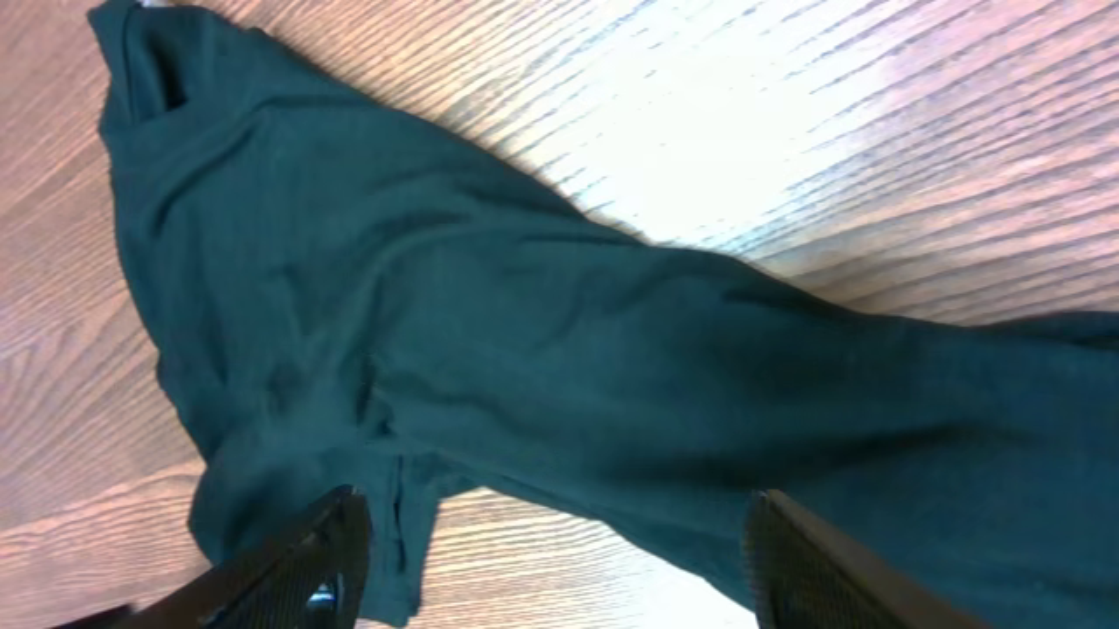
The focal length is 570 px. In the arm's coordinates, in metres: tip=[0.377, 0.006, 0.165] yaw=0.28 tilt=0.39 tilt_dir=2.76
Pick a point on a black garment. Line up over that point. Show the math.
Black garment: at (429, 341)
Spot straight below the gripper: (671, 324)
Error right in the picture ≈ -0.118 m
Error up in the picture ≈ -0.017 m
Picture right, in the arm's axes = (cos(yaw), sin(yaw)) = (cos(0.28), sin(0.28)) = (0.961, 0.276)
Picture up, in the arm's axes = (-sin(yaw), cos(yaw)) = (-0.276, 0.961)
Move = error right × picture right + error up × picture up = -0.118 × (0.961, 0.276) + (-0.017) × (-0.276, 0.961) = (-0.109, -0.049) m
Goal = tip + move = (0.377, 0.006) + (-0.109, -0.049) = (0.268, -0.043) m
Distance to move = √((-0.109)² + (-0.049)²) = 0.120 m
Lined up before moving (within 0.02 m)? 0.120 ≥ 0.02, so no
